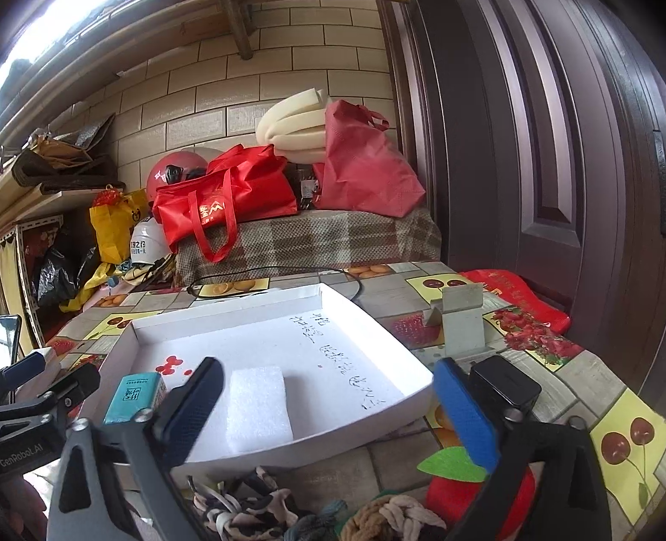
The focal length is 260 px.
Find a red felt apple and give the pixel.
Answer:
[464,490]

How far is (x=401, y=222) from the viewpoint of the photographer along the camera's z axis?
63.8cm

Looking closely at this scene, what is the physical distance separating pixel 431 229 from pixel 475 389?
2.116 feet

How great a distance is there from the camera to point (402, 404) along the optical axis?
0.164m

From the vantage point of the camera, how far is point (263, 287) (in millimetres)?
517

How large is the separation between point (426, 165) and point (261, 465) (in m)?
0.817

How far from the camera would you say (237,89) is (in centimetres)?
82.4

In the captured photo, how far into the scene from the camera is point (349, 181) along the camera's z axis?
2.070 feet

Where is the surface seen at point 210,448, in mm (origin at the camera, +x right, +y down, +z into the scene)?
(-96, 139, 156)

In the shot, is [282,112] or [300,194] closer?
[282,112]

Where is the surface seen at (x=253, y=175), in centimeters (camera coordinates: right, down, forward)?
(-19.9, -24.2, 61.7)

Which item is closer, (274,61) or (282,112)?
(282,112)

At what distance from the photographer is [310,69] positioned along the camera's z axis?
2.760 feet

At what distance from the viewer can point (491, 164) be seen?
63.7cm

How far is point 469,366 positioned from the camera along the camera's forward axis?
228mm

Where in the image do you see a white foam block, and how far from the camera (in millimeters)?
(257, 407), 183 millimeters

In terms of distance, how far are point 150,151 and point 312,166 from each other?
0.721 m

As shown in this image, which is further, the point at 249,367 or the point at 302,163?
the point at 302,163

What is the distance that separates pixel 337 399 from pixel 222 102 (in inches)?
43.14
